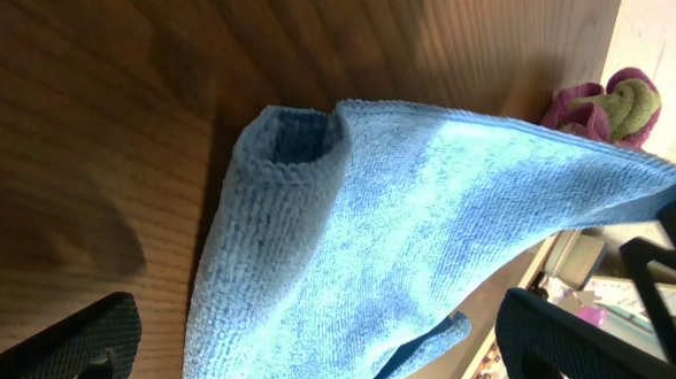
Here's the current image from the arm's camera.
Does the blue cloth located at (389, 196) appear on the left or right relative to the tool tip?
Right
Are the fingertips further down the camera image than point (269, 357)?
No
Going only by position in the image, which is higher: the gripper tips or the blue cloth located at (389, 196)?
The blue cloth located at (389, 196)
